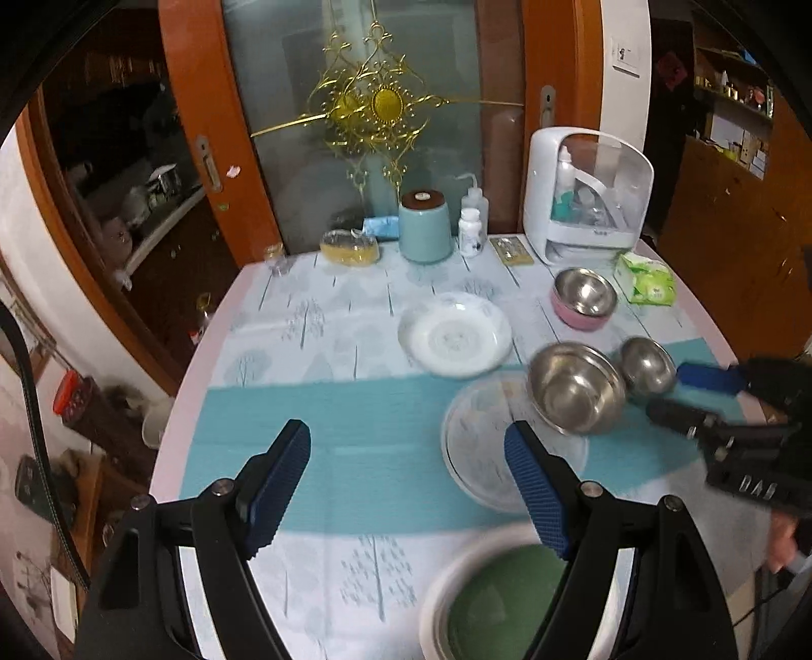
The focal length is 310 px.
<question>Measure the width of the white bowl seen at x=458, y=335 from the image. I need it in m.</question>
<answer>Around 0.175 meters across.</answer>
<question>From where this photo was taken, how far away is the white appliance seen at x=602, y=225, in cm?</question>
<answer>50.3 centimeters, roughly.</answer>
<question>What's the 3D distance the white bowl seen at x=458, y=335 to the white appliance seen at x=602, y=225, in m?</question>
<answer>Looks like 0.383 meters.</answer>
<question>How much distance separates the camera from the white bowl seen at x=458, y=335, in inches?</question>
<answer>I'd say 19.8 inches.</answer>
